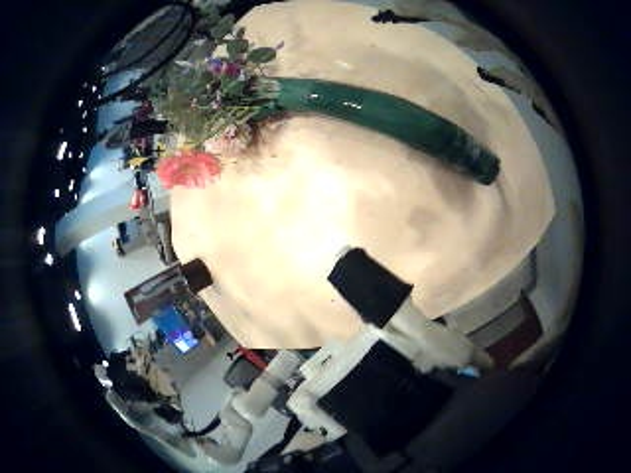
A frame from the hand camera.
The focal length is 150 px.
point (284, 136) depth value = 17.8cm.
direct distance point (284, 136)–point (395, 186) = 15.4cm.
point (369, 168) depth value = 14.7cm.
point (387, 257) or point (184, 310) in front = Point (387, 257).
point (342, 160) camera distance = 15.8cm.
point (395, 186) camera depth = 14.1cm.
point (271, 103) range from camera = 12.1cm.
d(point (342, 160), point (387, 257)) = 12.7cm.
